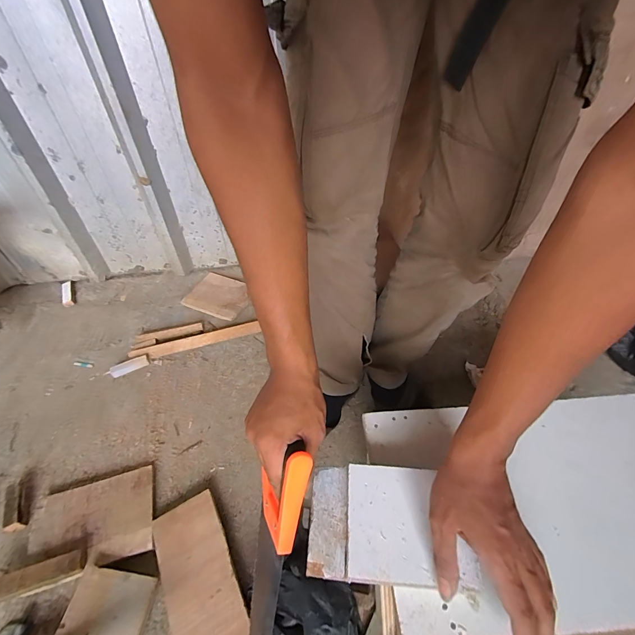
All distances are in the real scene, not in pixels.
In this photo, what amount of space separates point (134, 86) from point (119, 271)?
519 mm

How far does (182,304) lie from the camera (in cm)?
96.7

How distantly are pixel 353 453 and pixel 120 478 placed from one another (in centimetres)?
44.6

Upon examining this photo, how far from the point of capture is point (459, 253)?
1.312ft

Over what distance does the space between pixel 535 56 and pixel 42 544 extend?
93.9cm

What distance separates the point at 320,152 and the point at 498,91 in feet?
0.600

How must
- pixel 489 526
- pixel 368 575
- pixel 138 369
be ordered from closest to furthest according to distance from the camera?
pixel 489 526 < pixel 368 575 < pixel 138 369

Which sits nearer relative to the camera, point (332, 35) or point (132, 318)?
point (332, 35)

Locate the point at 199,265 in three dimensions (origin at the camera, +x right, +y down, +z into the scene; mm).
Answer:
(-366, -161, 1040)

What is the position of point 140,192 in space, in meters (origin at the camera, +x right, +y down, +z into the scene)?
(-0.453, -0.320, 0.851)

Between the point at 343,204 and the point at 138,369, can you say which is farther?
the point at 138,369

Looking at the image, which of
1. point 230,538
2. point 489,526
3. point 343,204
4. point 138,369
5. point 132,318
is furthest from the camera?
point 132,318

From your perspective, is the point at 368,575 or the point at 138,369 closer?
the point at 368,575

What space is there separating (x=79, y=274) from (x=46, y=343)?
0.238 meters

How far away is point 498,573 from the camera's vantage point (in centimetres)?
27.4

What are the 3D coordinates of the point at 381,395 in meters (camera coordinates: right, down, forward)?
(0.134, 0.164, 0.710)

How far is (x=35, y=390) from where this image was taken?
782 millimetres

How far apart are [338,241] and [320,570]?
1.251ft

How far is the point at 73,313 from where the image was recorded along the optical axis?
0.957 m

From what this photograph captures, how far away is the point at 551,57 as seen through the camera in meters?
0.300

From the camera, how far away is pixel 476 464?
0.988ft

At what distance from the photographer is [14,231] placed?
868 mm

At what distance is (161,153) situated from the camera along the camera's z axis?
0.800 meters
